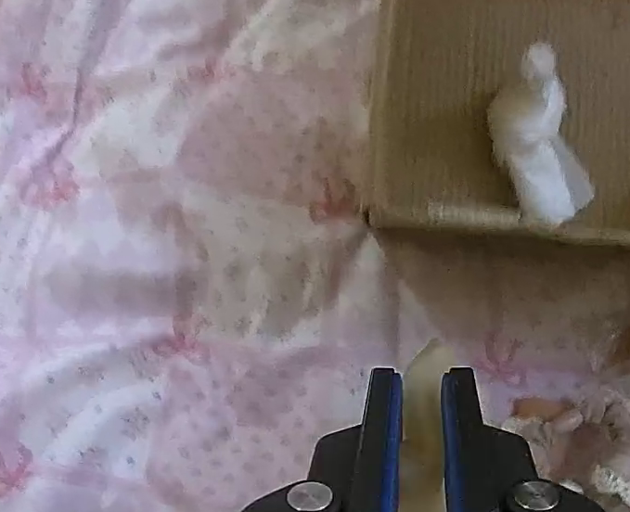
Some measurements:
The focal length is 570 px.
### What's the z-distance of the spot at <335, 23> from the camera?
roughly 26 cm

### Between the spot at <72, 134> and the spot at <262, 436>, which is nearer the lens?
the spot at <262, 436>

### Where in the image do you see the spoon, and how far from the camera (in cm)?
No spoon in view, so I can't say.

